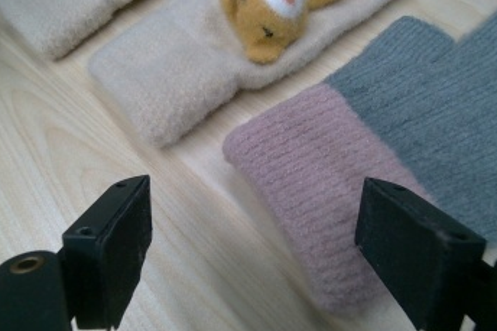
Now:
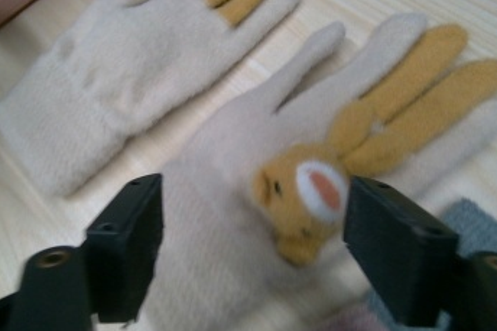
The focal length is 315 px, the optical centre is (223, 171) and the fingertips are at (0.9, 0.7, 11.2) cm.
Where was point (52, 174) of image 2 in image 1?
[45, 29]
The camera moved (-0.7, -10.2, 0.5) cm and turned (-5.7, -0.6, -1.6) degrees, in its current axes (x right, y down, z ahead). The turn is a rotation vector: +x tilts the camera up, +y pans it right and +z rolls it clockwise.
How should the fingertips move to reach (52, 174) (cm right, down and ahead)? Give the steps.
Same point in image 1: (45, 29)
Lens distortion: small
Without the rotation = (45, 29) rotated by (5.7, 0.6, 1.6) degrees = (45, -15)
Shift in y = -15 − 174 = -189 px
Pixels from centre = -15 − 171 = -186 px
Depth = (focal length × move down − pixels from centre × move ahead) ÷ shift = (315 × (-10.2) − (-186) × 0.5) ÷ (-189) = (-3213 − (-93)) ÷ (-189) = -3120 ÷ (-189) = 16.5 cm
Right of the camera = (x − centre x) × depth ÷ focal length = (52 − 223) × 16.5 ÷ 315 = -9.0 cm
Down from the camera = (y − centre y) × depth ÷ focal length = (174 − 171) × 16.5 ÷ 315 = 0.2 cm
From the fingertips = (right, down, depth) − fingertips = (-9.0, 0.2, 16.5) − (0.9, 0.7, 11.2) = (-9.9, -0.5, 5.3) cm
Would closing now pinch that exact spot? no
